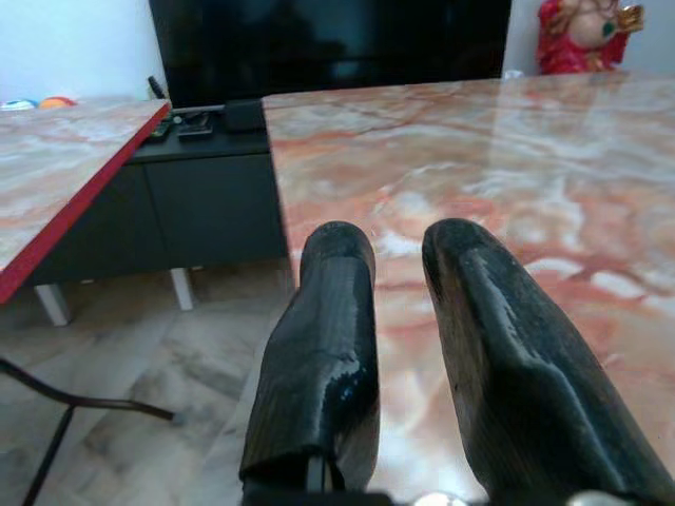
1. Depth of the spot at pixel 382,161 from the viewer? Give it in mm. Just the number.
470
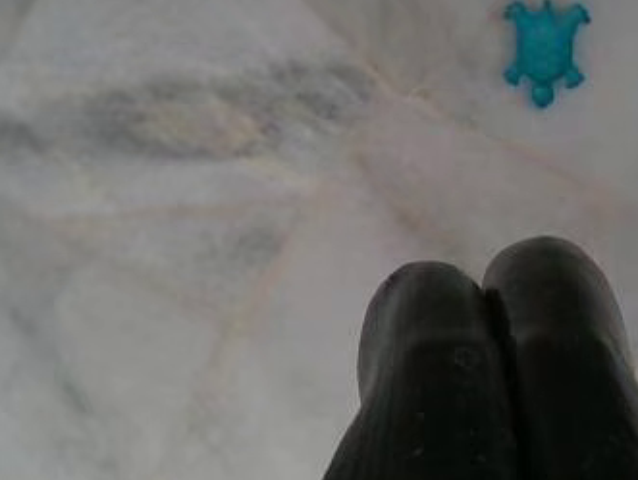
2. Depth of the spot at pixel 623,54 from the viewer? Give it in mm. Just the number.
643
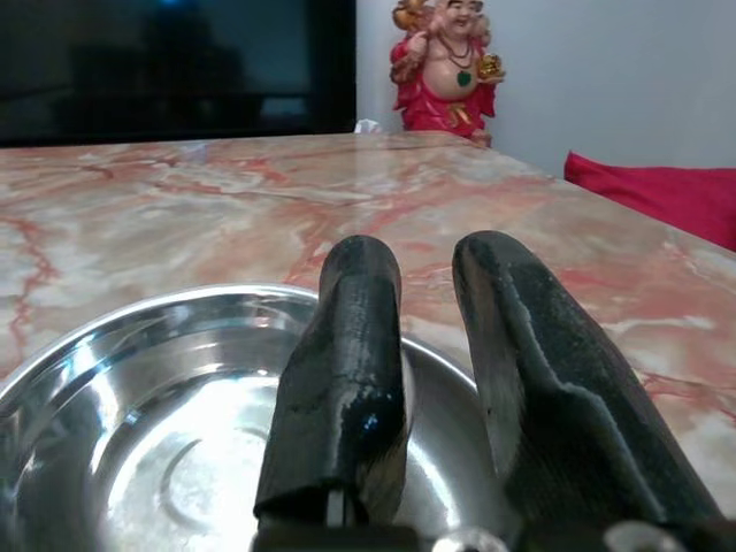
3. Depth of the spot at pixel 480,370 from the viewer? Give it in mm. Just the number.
86
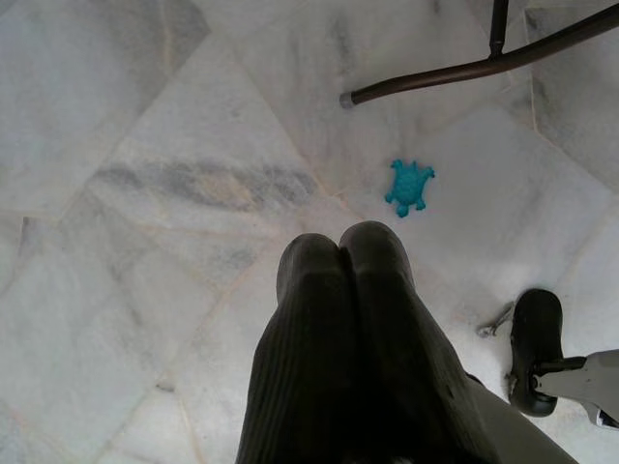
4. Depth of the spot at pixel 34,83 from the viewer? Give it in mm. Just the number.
713
